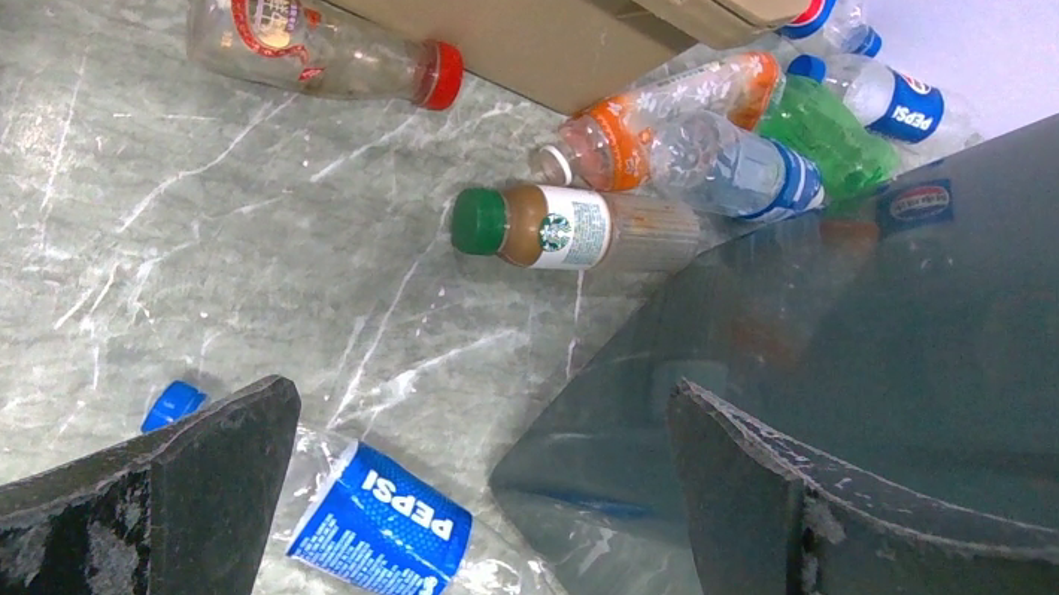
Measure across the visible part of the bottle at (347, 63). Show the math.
Physical size ≈ 15.0 cm
Endpoints: (191, 2), (450, 104)
Size in pixels = √((450 - 191)² + (104 - 2)²) = 278 px
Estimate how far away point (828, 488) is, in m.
0.084
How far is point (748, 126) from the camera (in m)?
0.496
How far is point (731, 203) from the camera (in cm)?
45.8
